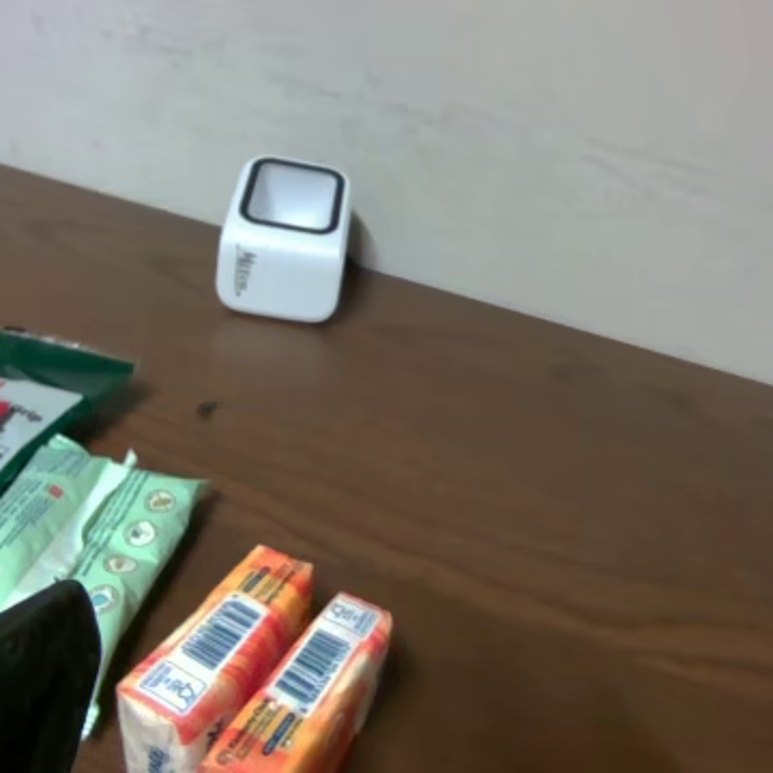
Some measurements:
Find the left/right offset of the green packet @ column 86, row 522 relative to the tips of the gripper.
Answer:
14.4 centimetres left
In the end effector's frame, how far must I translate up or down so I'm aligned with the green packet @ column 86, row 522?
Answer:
9.9 centimetres down
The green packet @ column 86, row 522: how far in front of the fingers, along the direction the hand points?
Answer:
16.2 centimetres
